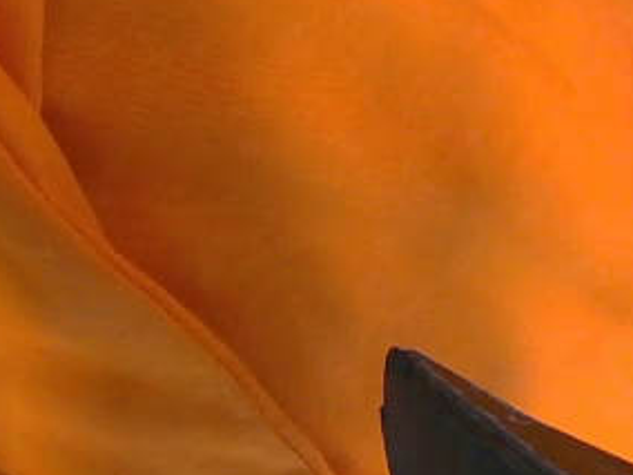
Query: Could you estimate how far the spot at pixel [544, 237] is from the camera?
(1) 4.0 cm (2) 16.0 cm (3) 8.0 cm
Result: 2
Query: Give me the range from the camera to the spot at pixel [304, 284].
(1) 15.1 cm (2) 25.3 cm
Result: 1
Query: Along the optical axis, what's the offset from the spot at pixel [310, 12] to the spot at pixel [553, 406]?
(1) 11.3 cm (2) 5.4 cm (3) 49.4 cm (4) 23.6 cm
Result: 2
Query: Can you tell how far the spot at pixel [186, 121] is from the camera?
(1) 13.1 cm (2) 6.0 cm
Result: 1
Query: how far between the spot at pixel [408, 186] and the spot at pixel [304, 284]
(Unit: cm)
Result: 2.4 cm
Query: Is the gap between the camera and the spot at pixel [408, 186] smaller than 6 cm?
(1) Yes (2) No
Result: 2
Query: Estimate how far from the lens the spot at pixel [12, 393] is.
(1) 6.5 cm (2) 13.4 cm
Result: 2
